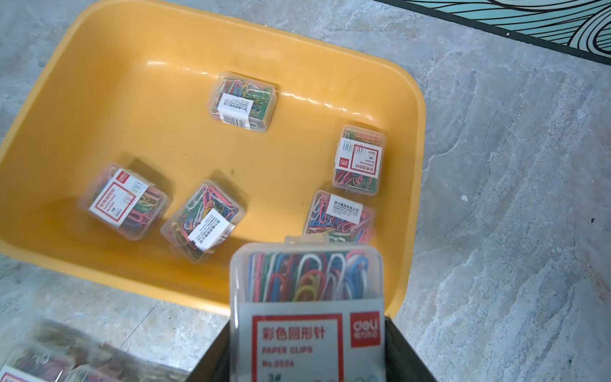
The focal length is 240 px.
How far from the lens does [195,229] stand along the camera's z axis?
0.763 ft

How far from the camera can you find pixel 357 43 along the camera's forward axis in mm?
338

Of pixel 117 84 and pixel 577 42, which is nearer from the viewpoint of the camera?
pixel 117 84

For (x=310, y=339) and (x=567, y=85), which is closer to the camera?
(x=310, y=339)

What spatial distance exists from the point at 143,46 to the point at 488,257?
472 millimetres

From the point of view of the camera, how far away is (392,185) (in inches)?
10.13

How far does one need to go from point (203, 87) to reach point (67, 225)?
0.196 metres

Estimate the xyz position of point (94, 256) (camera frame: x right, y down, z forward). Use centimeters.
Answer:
(-18.0, 5.2, 20.2)

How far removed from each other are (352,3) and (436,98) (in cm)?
18.1

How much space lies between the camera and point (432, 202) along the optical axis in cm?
28.8

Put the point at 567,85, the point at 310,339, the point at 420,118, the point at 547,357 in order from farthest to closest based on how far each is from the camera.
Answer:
the point at 567,85 > the point at 547,357 > the point at 420,118 > the point at 310,339

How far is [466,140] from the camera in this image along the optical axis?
1.026 ft

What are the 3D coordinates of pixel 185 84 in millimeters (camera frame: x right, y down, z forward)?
(-148, -123, 297)

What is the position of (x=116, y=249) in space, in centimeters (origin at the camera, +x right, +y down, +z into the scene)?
(-18.3, 5.3, 22.9)

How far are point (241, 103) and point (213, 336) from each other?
232 mm

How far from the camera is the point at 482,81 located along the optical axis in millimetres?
338

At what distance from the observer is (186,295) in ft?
0.586

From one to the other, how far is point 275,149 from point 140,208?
0.151 m

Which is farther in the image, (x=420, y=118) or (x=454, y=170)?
(x=454, y=170)

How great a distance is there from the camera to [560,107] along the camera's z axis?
1.107ft

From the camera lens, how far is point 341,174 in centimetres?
26.0

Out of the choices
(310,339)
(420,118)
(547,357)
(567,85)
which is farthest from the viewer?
(567,85)

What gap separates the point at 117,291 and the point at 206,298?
131 millimetres
